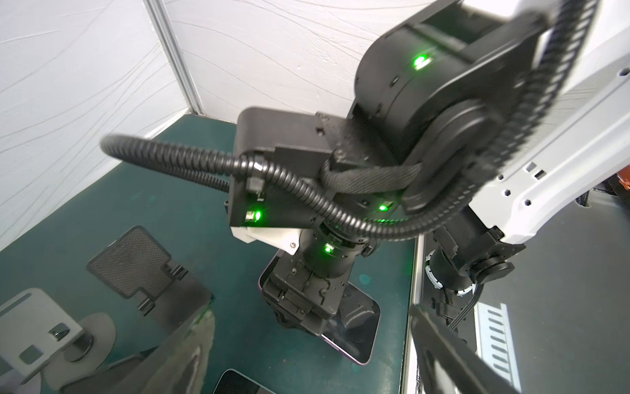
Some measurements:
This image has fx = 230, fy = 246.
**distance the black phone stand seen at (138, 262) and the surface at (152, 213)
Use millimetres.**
Around 206 mm.

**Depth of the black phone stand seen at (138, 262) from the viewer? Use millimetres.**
300 mm, roughly.

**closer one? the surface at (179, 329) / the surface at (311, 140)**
It's the surface at (179, 329).

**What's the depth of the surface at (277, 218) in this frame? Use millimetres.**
Somewhere near 125 mm.

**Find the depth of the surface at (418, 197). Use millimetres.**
Close to 110 mm.

